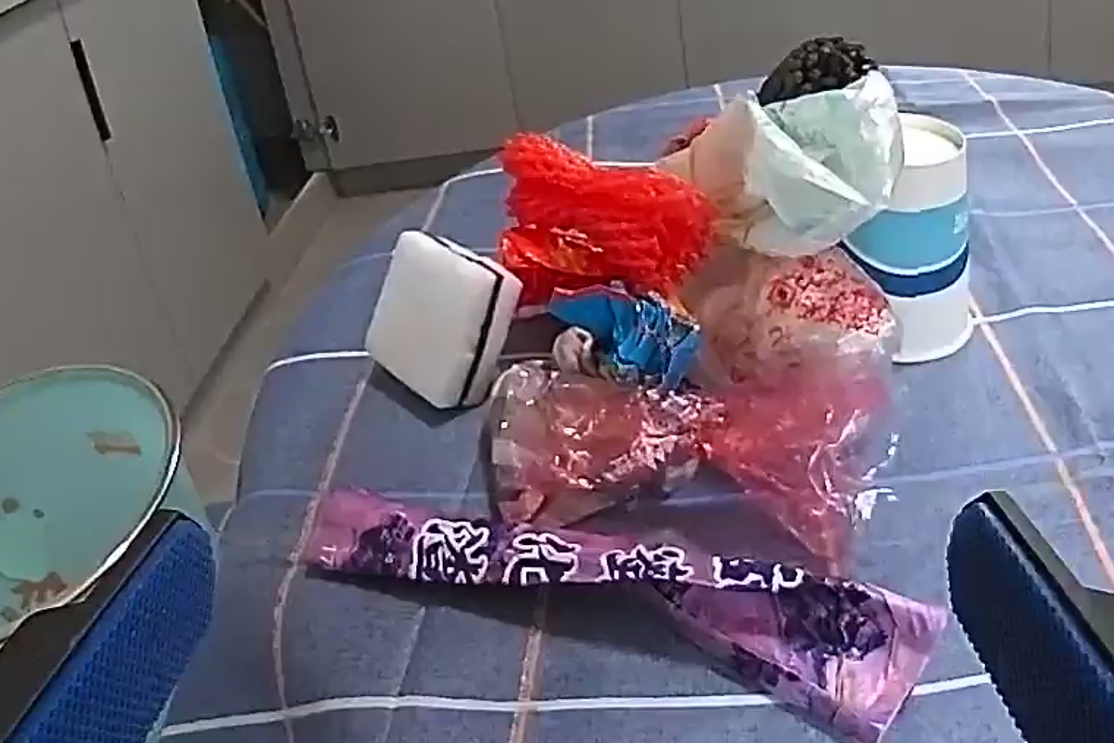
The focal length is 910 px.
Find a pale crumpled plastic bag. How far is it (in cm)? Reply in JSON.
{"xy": [827, 160], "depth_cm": 28.6}
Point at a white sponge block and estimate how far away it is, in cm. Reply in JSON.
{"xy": [441, 321], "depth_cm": 36.0}
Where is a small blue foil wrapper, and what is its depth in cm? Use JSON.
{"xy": [629, 339], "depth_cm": 30.0}
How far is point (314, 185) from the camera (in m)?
2.027
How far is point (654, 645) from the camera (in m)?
0.247
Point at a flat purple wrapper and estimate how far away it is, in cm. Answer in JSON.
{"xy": [606, 564], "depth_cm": 24.7}
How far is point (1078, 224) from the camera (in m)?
0.423
